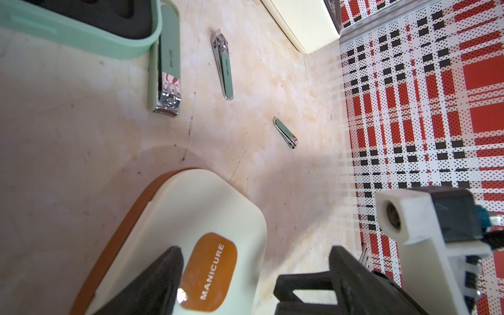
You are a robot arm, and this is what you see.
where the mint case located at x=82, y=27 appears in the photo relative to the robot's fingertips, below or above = above
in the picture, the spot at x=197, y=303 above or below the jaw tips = below
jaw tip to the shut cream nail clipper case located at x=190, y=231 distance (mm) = 43
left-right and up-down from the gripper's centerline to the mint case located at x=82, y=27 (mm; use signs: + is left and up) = 79, 101
